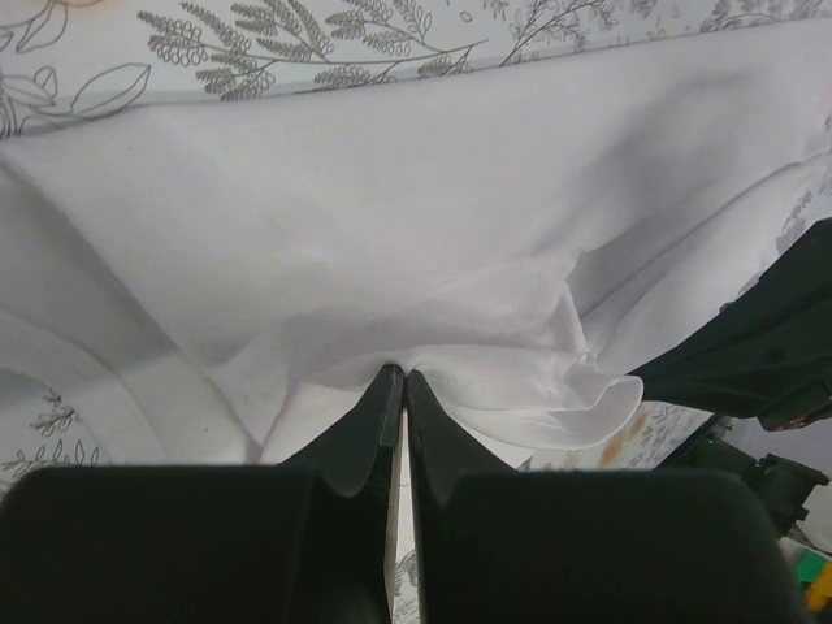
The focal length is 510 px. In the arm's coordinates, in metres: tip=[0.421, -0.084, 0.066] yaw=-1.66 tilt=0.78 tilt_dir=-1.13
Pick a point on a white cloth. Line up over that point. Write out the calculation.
White cloth: at (307, 241)
Where the gripper would land: (311, 314)
Error right in the image ≈ 0.002 m
Error up in the image ≈ 0.027 m
Image right, in the arm's axes = (cos(yaw), sin(yaw)) = (cos(-1.66), sin(-1.66)) = (-0.089, -0.996)
Image up, in the arm's axes = (-sin(yaw), cos(yaw)) = (0.996, -0.089)
Move = error right · image right + error up · image up = 0.002 · (-0.089, -0.996) + 0.027 · (0.996, -0.089) = (0.027, -0.004) m
Target = tip + move = (0.421, -0.084) + (0.027, -0.004) = (0.448, -0.088) m
Distance to move = √(0.027² + (-0.004)²) = 0.027 m
Already lined up (within 0.02 m)? 0.027 ≥ 0.02, so no
